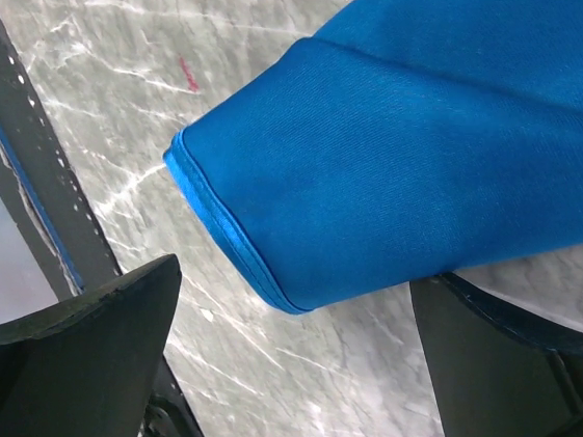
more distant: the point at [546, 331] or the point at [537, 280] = the point at [537, 280]
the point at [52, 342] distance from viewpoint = 3.1 inches
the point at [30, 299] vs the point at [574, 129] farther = the point at [30, 299]
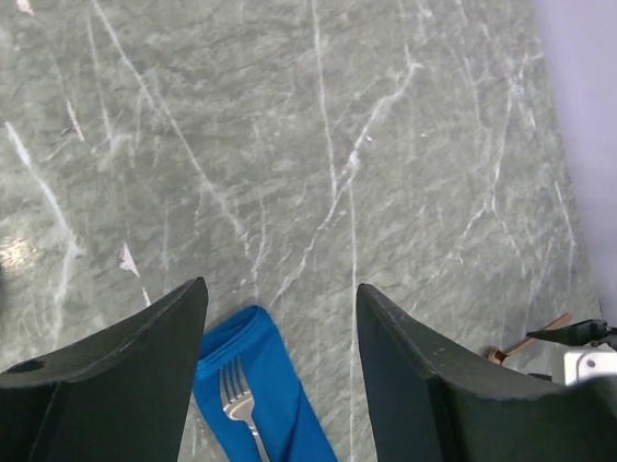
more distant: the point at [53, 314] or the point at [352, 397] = the point at [352, 397]
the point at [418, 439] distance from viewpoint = 2.9 inches
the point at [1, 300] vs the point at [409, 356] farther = the point at [1, 300]
